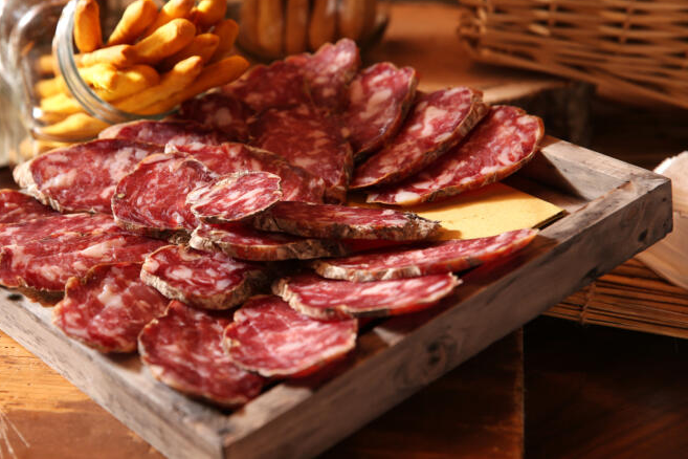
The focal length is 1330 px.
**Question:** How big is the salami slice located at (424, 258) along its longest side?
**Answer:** 3.6 in

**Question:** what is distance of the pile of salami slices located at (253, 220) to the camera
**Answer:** 22.0 in

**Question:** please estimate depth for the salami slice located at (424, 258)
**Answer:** 21.7 in

